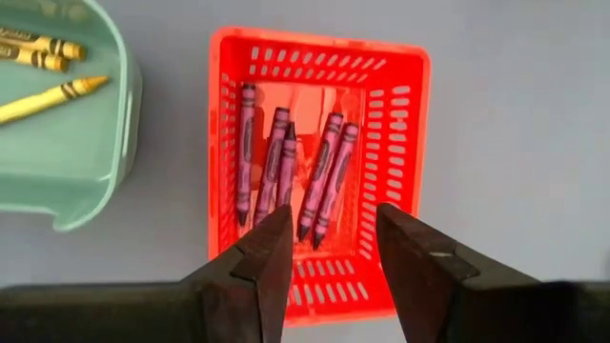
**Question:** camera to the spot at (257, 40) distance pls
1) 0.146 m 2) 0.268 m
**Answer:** 1

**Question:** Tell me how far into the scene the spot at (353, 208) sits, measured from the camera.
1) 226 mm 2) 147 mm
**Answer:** 1

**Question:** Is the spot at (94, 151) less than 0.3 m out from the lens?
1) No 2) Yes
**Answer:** 2

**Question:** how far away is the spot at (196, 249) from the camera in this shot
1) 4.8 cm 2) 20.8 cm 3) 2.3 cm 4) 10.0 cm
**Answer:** 2

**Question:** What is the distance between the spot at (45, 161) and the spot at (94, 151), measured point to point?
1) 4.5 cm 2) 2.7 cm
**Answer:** 2

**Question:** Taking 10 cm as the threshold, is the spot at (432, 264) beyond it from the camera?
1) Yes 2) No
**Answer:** 2

